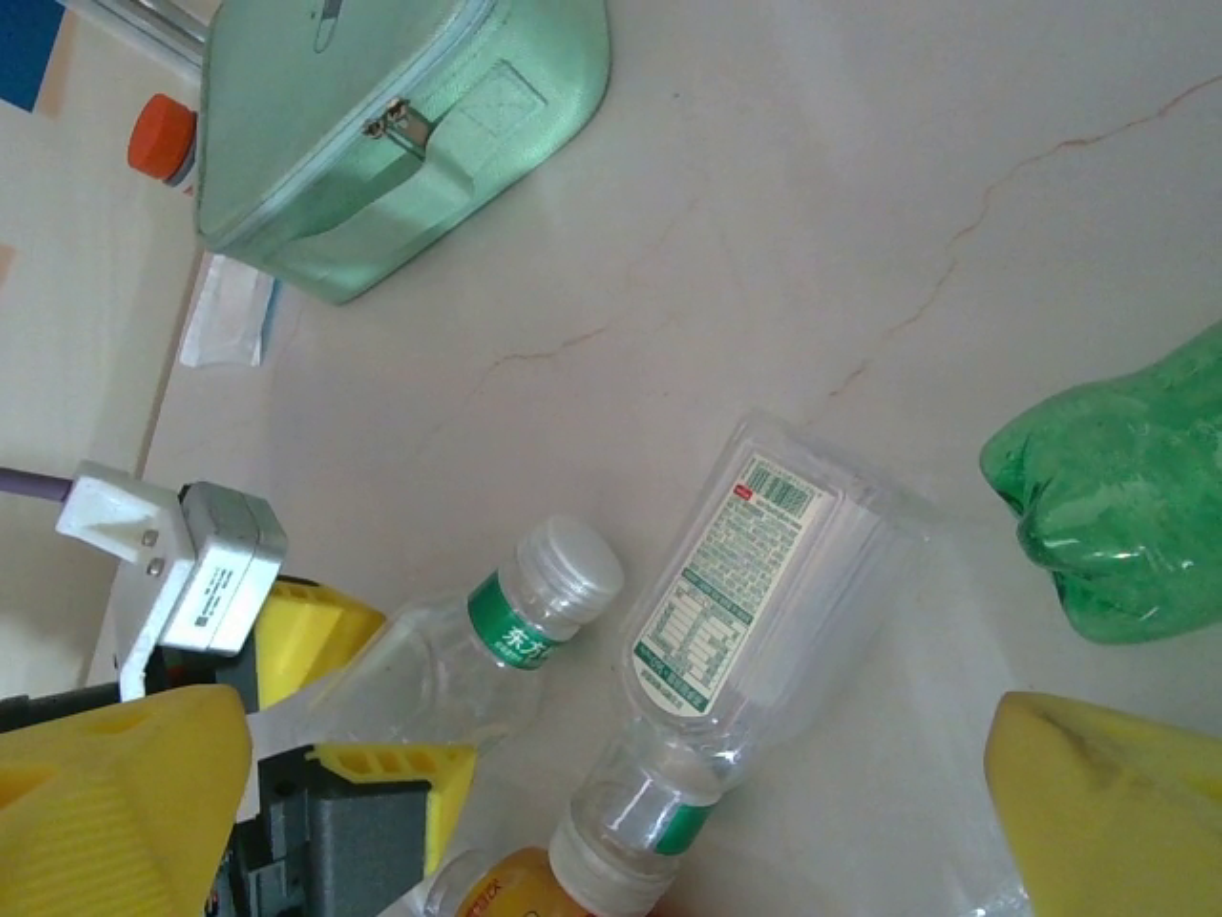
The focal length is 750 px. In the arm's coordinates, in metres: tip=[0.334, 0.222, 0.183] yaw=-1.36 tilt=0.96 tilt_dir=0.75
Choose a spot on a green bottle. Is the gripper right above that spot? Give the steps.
Green bottle: at (1104, 472)
Spot straight below the gripper: (945, 715)
Error right in the image ≈ 0.053 m
Error up in the image ≈ 0.052 m
Image right, in the arm's axes = (cos(yaw), sin(yaw)) = (cos(-1.36), sin(-1.36)) = (0.209, -0.978)
Image up, in the arm's axes = (-sin(yaw), cos(yaw)) = (0.978, 0.209)
Move = error right × image right + error up × image up = 0.053 × (0.209, -0.978) + 0.052 × (0.978, 0.209) = (0.062, -0.041) m
Goal = tip + move = (0.334, 0.222) + (0.062, -0.041) = (0.396, 0.181) m
Length of the move = √(0.062² + (-0.041)²) = 0.074 m
Lined up (within 0.02 m)? 0.074 ≥ 0.02, so no
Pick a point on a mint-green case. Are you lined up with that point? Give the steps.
Mint-green case: at (363, 123)
Spot straight below the gripper: (945, 715)
Error right in the image ≈ -0.203 m
Error up in the image ≈ 0.258 m
Image right, in the arm's axes = (cos(yaw), sin(yaw)) = (cos(-1.36), sin(-1.36)) = (0.209, -0.978)
Image up, in the arm's axes = (-sin(yaw), cos(yaw)) = (0.978, 0.209)
Move = error right × image right + error up × image up = -0.203 × (0.209, -0.978) + 0.258 × (0.978, 0.209) = (0.210, 0.252) m
Goal = tip + move = (0.334, 0.222) + (0.210, 0.252) = (0.544, 0.474) m
Length of the move = √(0.210² + 0.252²) = 0.328 m
Lined up (within 0.02 m)? 0.328 ≥ 0.02, so no
